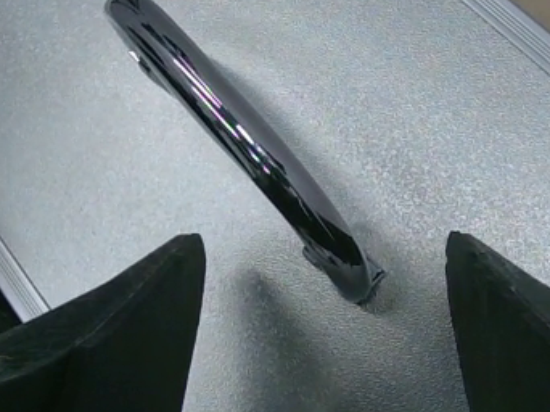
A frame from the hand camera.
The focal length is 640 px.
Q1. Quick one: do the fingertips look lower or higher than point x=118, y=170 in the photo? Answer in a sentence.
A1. The fingertips are lower in the photo.

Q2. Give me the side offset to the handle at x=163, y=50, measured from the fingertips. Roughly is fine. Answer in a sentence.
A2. With respect to the gripper tips, the lateral displacement of the handle at x=163, y=50 is 3 centimetres left.

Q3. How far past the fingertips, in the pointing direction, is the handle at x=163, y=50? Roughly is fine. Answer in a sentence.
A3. The approach depth from the fingertips to the handle at x=163, y=50 is about 2 centimetres.

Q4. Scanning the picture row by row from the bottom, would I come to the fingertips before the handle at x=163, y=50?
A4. Yes.

